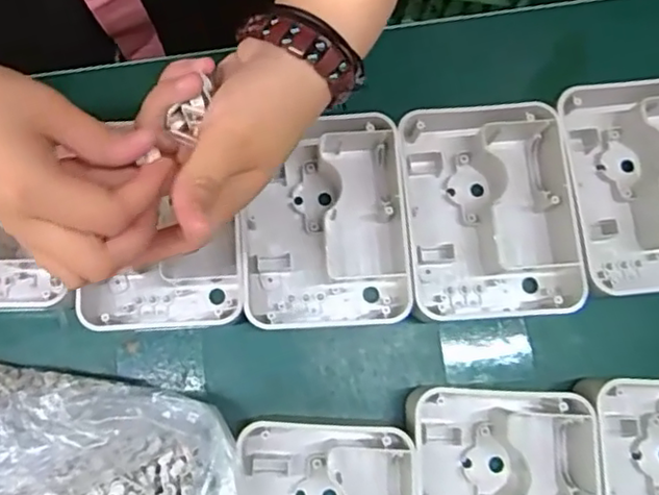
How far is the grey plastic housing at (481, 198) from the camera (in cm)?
40.6
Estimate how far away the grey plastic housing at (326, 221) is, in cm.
41.0
